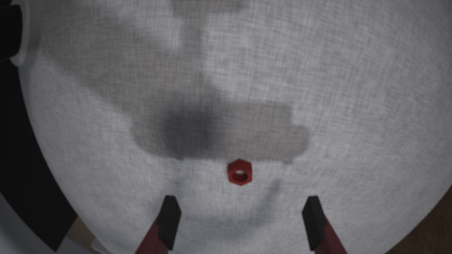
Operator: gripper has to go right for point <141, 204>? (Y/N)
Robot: N.
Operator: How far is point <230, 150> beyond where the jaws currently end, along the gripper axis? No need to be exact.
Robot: 2 in.
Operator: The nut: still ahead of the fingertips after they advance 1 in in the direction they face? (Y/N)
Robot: Y.
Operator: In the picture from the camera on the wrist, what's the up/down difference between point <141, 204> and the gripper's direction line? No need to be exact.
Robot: 3 in down.
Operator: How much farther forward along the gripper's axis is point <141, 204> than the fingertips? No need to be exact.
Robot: 2 in.
